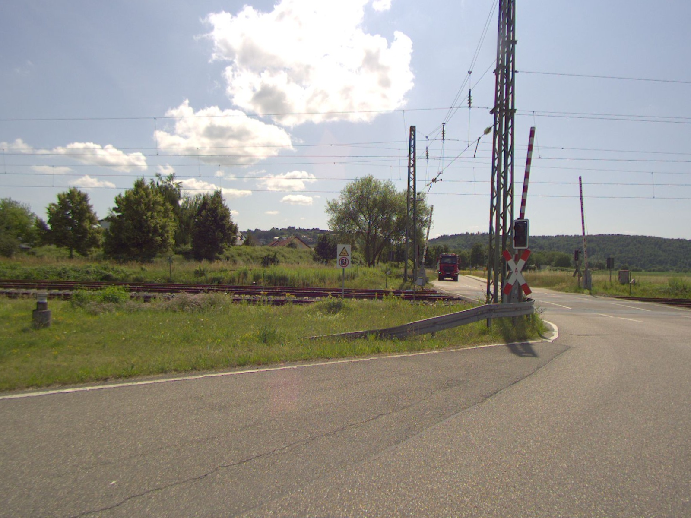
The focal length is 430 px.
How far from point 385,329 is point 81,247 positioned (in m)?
43.2

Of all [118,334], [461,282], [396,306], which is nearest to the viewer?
[118,334]

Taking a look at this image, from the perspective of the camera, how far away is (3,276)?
84.5 feet

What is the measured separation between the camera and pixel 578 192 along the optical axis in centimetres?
3026

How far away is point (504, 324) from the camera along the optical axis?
33.4 feet

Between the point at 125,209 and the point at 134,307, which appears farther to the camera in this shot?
the point at 125,209

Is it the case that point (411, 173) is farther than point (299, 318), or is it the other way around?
point (411, 173)

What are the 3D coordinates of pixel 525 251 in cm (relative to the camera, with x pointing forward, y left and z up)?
(1350, -555, 22)

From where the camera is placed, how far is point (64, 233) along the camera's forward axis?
4142 centimetres

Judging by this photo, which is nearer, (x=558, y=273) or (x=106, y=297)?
(x=106, y=297)

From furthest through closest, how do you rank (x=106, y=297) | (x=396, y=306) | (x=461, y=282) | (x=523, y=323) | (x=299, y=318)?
(x=461, y=282), (x=106, y=297), (x=396, y=306), (x=299, y=318), (x=523, y=323)

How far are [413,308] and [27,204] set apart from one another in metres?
65.2

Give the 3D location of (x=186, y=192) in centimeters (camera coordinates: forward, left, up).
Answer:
(5650, 2148, 869)

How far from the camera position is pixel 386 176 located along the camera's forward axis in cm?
5506

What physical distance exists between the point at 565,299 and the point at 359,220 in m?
37.5

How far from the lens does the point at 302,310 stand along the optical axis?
1319cm

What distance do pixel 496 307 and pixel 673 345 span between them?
3.33 metres

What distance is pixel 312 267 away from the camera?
32.9m

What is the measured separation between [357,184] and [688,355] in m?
49.1

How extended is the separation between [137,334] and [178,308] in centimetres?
471

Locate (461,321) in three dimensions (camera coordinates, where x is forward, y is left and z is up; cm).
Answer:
(1044, -280, -145)

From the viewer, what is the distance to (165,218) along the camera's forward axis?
4102 centimetres

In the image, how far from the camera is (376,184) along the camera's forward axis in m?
54.0
